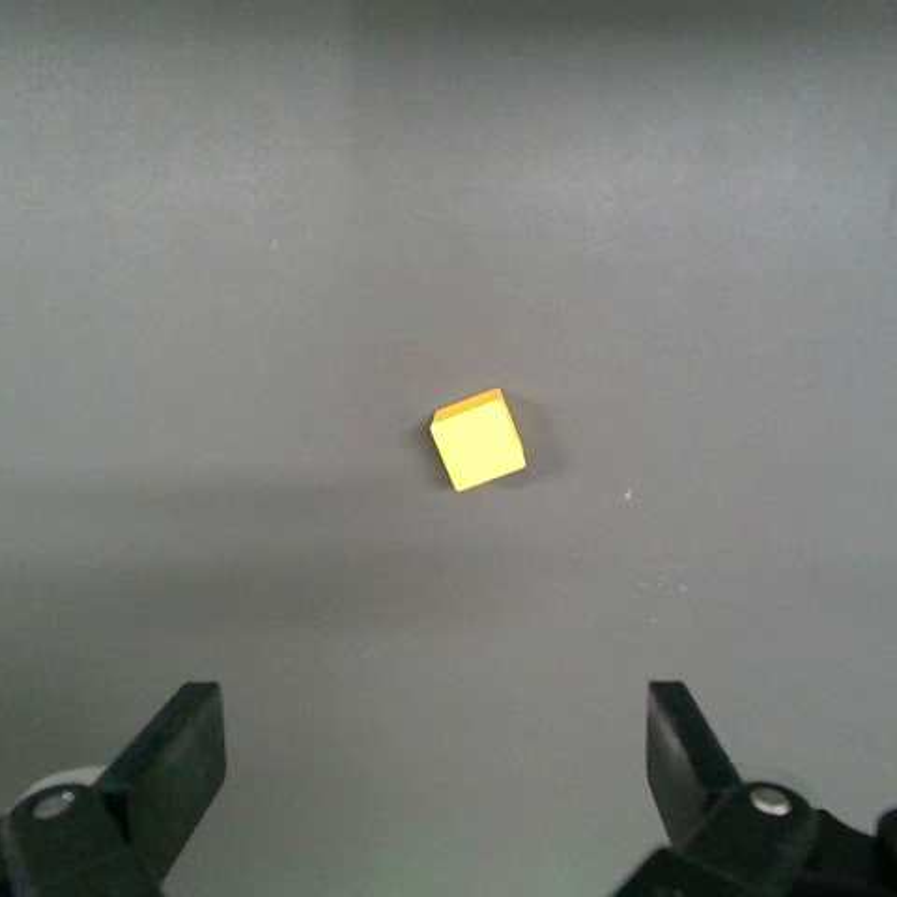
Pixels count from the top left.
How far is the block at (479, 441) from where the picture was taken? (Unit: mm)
Around 480mm
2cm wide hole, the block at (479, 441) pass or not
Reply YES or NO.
NO
